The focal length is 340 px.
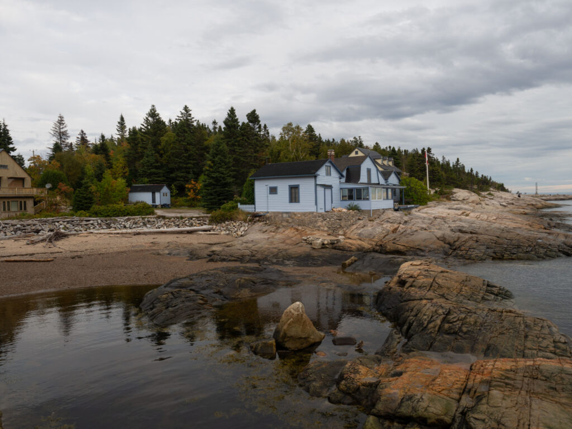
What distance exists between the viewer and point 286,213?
34375 mm

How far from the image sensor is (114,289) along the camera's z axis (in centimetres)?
1658

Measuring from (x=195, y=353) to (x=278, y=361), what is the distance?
236 centimetres

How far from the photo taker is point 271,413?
682 centimetres

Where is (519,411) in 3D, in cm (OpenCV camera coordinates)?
(380, 322, 559)

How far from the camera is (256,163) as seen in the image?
196ft

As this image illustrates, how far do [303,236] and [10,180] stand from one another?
38.2m

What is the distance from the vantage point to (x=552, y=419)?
17.5ft

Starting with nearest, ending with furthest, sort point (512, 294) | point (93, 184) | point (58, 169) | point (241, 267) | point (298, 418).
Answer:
1. point (298, 418)
2. point (512, 294)
3. point (241, 267)
4. point (93, 184)
5. point (58, 169)

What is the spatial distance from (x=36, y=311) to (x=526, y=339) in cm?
1630

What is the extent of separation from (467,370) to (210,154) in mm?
44285

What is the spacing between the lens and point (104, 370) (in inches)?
340

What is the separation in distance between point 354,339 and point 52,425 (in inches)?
294

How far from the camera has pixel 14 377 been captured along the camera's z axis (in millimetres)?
8359

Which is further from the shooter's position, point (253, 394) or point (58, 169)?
point (58, 169)

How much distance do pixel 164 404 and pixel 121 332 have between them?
15.8 ft

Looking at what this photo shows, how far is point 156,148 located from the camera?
64875mm

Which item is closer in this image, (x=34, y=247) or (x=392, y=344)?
(x=392, y=344)

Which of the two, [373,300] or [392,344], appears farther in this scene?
[373,300]

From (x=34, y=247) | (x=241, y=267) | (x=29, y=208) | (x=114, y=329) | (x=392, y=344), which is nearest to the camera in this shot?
(x=392, y=344)

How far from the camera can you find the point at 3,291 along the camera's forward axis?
1575cm

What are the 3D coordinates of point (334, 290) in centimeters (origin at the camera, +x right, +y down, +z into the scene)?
(223, 352, 1585)

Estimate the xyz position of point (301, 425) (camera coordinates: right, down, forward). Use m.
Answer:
(0.29, 3.95, 6.43)
